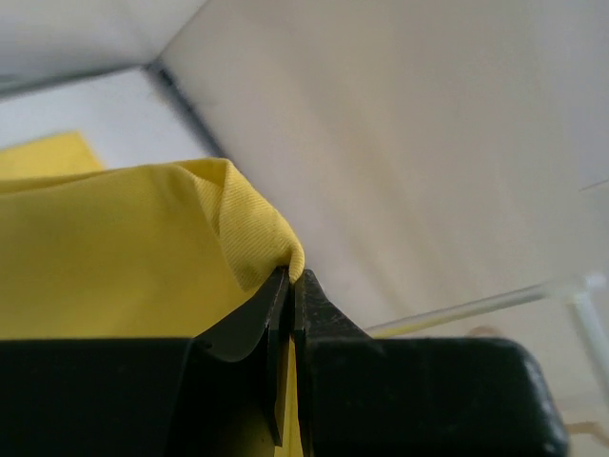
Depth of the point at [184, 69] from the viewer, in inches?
About 27.7 in
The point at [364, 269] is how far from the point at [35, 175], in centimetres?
About 62.7 cm
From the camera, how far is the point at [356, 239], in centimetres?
About 80.9 cm
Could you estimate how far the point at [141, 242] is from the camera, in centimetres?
About 18.4 cm
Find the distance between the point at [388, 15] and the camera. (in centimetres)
About 58.5 cm
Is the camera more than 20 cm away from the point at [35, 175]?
Yes
